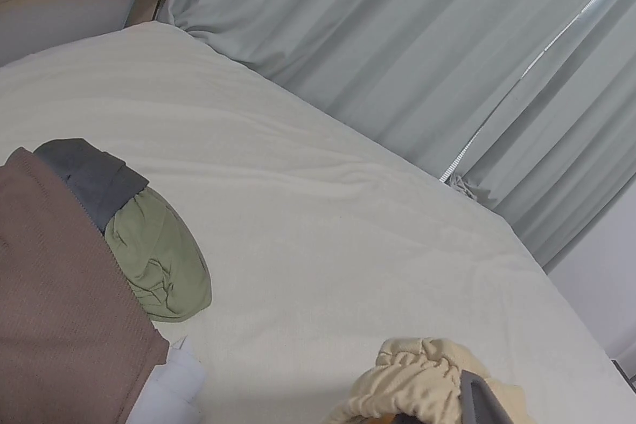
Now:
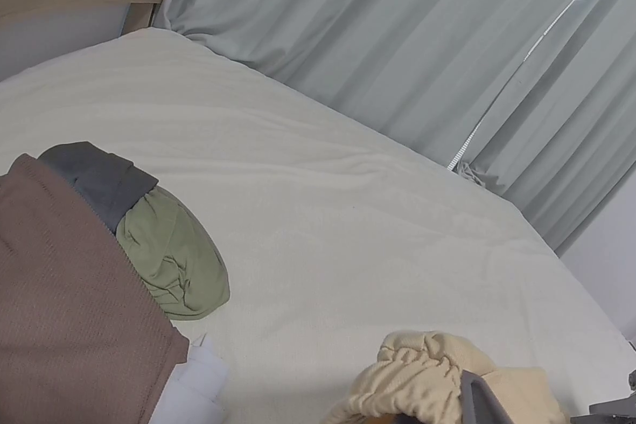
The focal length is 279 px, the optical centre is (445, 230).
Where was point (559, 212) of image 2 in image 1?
[549, 229]
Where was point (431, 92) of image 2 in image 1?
[428, 104]
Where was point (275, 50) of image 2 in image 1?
[276, 53]
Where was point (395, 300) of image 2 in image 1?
[376, 312]
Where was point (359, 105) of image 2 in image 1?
[355, 113]
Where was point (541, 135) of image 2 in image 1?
[535, 152]
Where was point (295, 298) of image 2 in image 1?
[276, 306]
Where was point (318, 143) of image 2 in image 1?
[311, 149]
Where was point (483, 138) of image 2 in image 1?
[477, 152]
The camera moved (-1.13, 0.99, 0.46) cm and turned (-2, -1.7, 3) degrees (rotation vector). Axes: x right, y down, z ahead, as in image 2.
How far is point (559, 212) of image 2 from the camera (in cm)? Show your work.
Same point in image 1: (549, 229)
Lens distortion: small
With the camera's turn undone = (549, 229) rotated by (2, 1.7, -3) degrees = (558, 213)
Disparity in x = 558 - 559 = -1 px, too small to triangulate
Depth ≈ 190.5 cm
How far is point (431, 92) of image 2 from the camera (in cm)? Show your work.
Same point in image 1: (428, 104)
Lens distortion: too large to triangulate
Depth ≈ 114.6 cm
